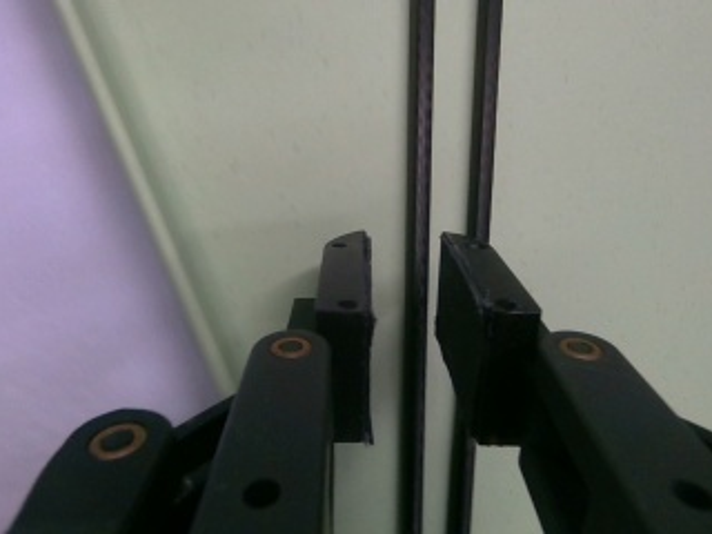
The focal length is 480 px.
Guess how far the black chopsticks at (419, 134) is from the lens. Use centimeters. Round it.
about 12 centimeters
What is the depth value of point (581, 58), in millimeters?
about 145 millimeters
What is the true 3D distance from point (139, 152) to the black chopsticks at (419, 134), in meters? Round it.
about 0.07 meters
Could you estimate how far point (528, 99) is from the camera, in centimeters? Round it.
about 14 centimeters
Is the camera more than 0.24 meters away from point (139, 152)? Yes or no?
no
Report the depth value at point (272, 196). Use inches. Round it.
about 4 inches
